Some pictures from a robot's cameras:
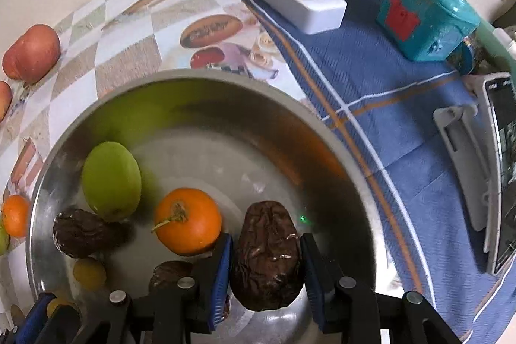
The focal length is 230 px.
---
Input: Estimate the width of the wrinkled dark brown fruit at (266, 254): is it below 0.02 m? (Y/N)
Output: N
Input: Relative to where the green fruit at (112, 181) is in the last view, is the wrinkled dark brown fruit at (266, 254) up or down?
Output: down
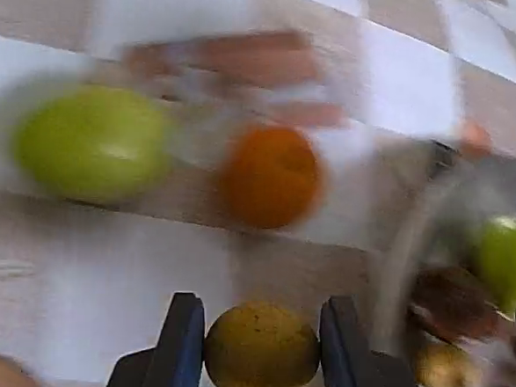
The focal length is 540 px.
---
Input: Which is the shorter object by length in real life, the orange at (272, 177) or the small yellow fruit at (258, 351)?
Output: the small yellow fruit
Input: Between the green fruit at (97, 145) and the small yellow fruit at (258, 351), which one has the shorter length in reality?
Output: the small yellow fruit
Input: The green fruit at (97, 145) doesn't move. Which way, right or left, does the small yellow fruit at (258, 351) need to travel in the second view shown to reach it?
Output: left
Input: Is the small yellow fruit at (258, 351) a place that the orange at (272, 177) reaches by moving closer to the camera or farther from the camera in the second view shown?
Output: closer
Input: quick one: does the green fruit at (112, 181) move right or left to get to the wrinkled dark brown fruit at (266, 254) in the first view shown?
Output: right
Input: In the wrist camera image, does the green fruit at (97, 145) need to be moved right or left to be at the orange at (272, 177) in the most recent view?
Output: right
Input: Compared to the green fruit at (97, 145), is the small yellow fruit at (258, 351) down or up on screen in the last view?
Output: down
